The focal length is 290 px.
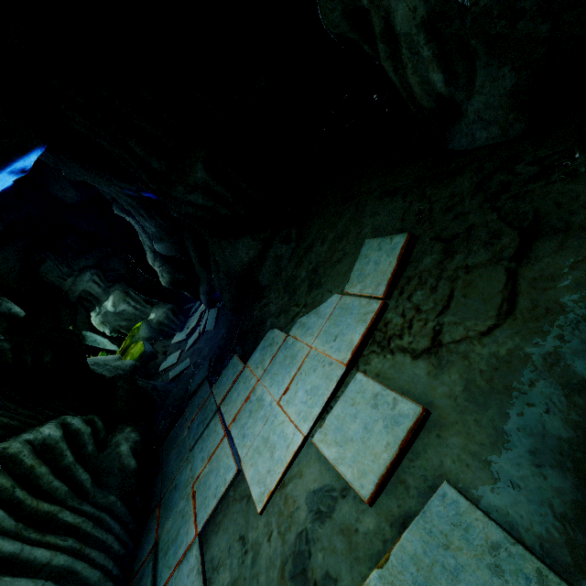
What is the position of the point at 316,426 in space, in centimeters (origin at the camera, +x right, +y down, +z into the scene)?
(23, 132, 291)

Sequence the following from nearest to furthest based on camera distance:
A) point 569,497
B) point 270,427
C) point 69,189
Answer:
point 569,497
point 270,427
point 69,189

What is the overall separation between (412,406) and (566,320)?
1.19 meters

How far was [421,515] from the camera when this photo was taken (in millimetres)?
1795

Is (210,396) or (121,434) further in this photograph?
(210,396)

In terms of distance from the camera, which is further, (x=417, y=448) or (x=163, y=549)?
(x=163, y=549)

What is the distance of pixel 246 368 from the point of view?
492 cm

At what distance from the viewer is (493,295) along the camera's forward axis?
240 cm

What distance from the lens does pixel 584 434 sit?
1.68 m

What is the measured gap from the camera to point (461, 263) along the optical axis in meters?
2.76

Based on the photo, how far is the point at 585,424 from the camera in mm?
1699

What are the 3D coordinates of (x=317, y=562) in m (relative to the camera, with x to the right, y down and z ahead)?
(0.17, 1.90, 2.07)

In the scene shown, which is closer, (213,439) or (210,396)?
(213,439)

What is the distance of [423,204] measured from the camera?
347 cm

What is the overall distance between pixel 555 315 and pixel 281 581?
277cm

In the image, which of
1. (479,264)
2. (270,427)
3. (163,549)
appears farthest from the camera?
(163,549)

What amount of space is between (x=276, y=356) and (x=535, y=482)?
3.15 meters

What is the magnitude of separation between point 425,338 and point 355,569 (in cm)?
175

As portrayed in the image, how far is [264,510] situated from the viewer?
275cm

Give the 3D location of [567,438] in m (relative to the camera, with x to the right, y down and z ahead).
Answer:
(1.61, 0.85, 1.72)

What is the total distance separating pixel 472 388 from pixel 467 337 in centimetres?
42

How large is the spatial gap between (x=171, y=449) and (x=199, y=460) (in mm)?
1669

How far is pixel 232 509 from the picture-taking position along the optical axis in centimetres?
314
